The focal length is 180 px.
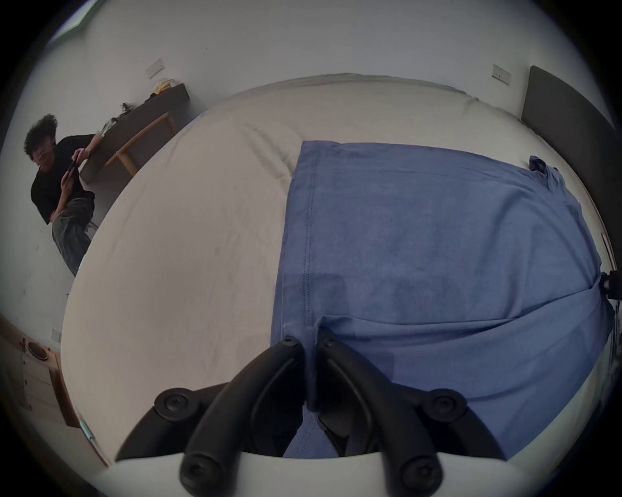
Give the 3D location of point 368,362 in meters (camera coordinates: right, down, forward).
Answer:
(0.025, 0.051, 0.070)

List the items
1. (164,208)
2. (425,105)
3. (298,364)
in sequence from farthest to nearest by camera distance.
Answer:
1. (425,105)
2. (164,208)
3. (298,364)

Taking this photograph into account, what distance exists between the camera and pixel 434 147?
0.206 metres

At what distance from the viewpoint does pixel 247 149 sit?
0.858ft

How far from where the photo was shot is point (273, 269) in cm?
14.2

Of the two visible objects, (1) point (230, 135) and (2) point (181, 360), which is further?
(1) point (230, 135)

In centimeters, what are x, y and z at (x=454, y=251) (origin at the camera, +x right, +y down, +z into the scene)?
(11.7, 0.2, 12.1)

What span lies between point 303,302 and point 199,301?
93mm

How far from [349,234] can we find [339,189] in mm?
55

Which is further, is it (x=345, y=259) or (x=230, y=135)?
(x=230, y=135)

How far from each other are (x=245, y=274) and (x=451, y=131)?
41.4 cm

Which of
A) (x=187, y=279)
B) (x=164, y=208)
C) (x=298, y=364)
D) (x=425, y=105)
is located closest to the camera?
(x=298, y=364)

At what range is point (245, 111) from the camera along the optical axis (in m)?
0.429

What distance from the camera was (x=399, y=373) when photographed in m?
0.091

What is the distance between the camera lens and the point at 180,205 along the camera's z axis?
0.216 m

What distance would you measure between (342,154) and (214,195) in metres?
0.171

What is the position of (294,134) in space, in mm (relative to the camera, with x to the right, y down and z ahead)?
(-26, -187, 263)

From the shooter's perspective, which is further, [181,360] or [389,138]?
[389,138]

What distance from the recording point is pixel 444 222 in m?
0.136

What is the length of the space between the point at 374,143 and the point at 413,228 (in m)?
0.153

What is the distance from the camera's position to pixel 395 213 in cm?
14.8

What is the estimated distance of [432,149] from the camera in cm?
20.0

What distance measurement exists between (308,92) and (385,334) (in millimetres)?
657
